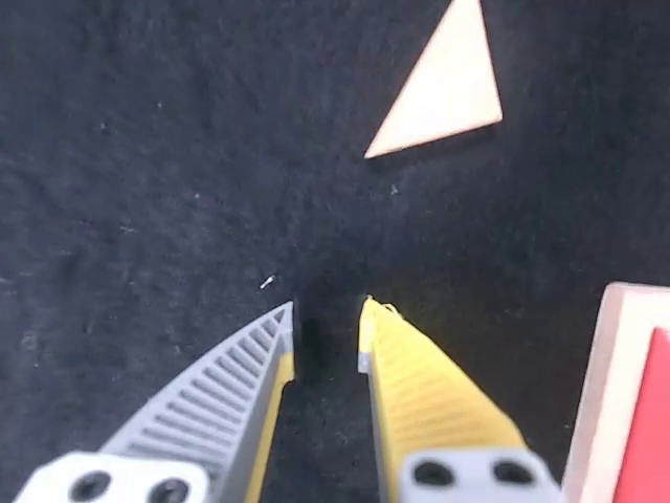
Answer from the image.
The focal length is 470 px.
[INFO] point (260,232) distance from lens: 125 mm
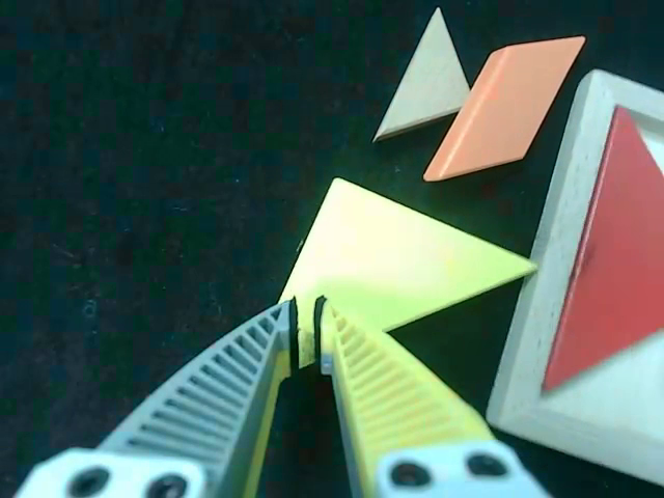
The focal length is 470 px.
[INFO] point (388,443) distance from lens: 84 mm
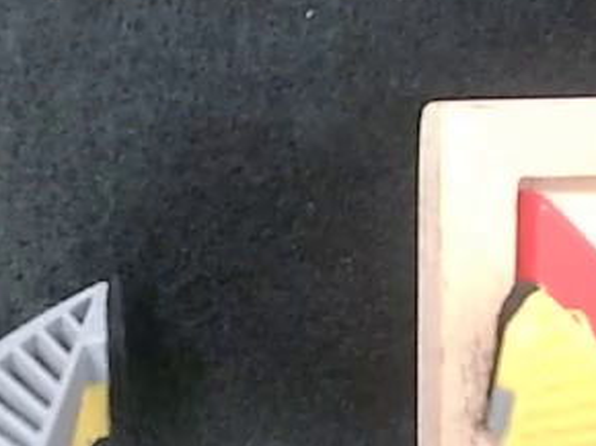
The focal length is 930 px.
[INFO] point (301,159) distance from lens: 124 mm
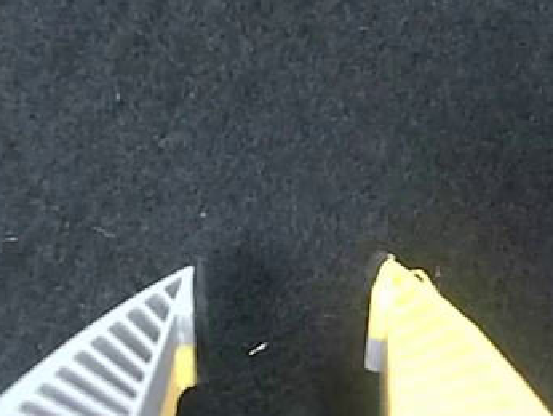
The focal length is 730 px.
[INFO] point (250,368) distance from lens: 146 mm
